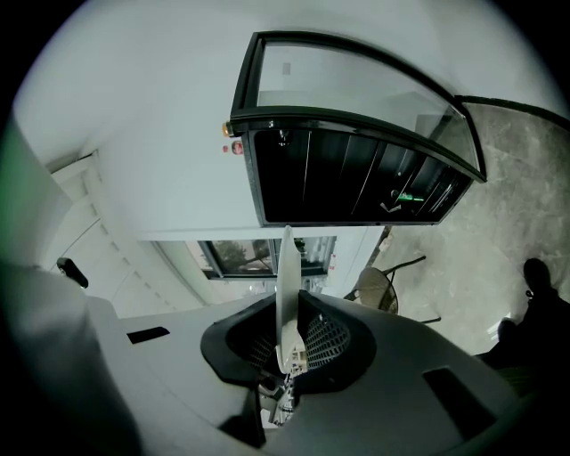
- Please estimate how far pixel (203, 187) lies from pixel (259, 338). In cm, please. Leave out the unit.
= 83.6
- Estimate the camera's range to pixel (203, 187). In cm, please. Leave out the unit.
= 68.2
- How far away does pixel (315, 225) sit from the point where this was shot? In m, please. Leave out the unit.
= 0.520
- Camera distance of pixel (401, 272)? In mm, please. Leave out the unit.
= 889
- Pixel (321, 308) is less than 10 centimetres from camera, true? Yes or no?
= yes
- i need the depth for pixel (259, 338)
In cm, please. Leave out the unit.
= 7.2
